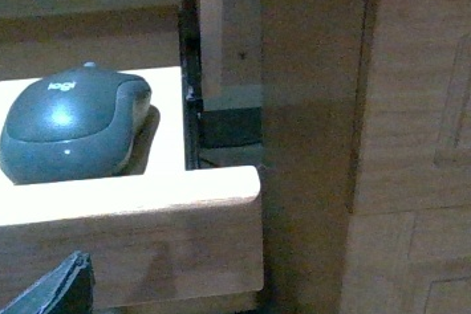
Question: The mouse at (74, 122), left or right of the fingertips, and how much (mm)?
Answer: left by 82

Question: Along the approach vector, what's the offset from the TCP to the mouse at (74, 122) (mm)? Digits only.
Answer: 112

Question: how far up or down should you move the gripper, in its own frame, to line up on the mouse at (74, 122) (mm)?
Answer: down by 25

